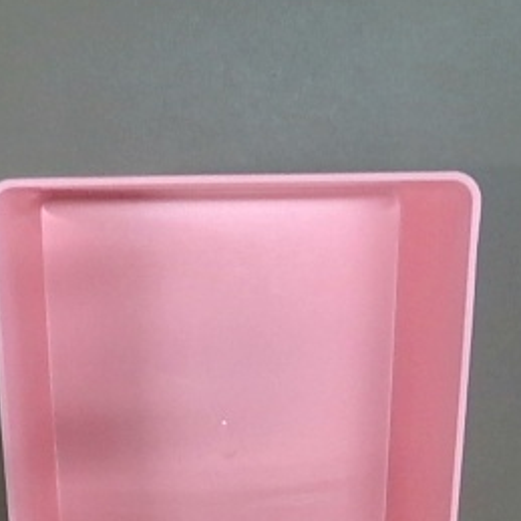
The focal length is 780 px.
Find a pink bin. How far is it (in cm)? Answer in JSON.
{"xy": [232, 351], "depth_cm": 49.0}
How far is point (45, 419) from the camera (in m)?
0.48
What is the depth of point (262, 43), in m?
0.45
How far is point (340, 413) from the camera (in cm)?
50.2
